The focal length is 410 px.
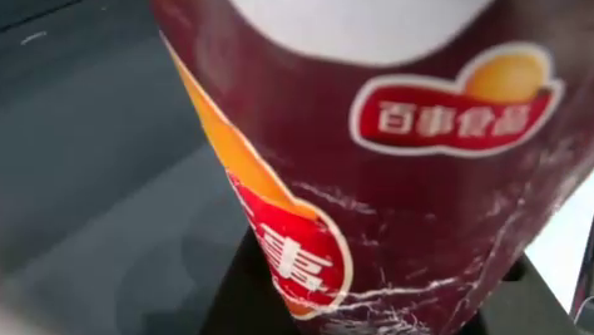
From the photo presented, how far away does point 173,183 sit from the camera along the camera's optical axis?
12.24 inches

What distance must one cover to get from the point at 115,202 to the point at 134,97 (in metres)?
0.110

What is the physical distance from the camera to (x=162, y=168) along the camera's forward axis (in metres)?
0.319

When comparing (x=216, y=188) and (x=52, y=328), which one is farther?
(x=216, y=188)

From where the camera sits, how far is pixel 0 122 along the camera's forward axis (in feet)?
1.074

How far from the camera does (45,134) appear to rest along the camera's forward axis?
12.95 inches

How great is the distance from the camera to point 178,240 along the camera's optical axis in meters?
0.282

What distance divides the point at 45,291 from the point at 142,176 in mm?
96

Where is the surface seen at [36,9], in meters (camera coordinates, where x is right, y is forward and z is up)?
(-0.203, 0.344, 0.124)

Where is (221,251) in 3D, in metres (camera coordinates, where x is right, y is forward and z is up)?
(-0.049, 0.278, -0.056)

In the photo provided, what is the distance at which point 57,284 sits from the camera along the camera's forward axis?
0.852 ft

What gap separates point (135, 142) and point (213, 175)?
0.070 metres

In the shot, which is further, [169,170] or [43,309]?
[169,170]

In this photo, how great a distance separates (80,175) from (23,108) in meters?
0.082

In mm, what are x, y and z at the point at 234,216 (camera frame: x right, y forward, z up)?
(-42, 295, -35)

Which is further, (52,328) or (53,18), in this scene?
(53,18)

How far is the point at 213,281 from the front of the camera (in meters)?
0.264

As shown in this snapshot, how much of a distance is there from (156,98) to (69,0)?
0.334 feet

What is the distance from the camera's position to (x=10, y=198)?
29.1 cm

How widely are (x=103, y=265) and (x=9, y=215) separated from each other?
73 mm

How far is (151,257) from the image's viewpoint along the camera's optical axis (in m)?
0.274
